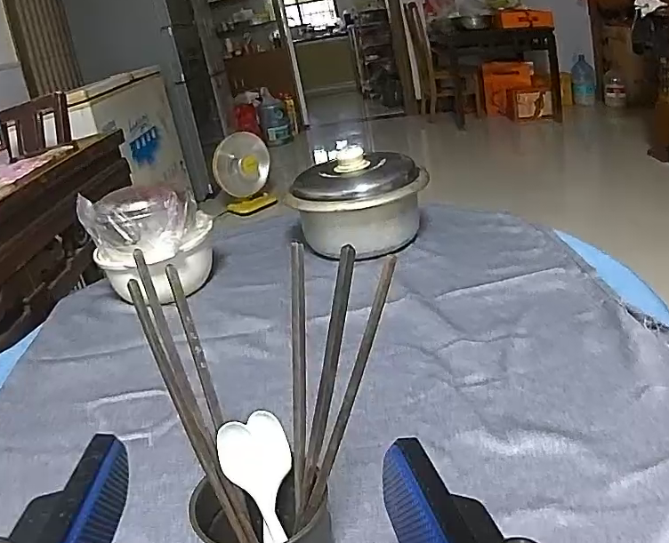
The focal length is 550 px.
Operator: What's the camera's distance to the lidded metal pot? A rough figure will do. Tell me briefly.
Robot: Maybe 29 in.
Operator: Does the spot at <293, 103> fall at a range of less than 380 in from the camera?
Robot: Yep.
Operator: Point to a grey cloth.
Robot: <464, 387>
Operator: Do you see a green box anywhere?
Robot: Nope.
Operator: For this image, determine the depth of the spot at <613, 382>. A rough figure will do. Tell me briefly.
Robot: About 18 in from the camera.
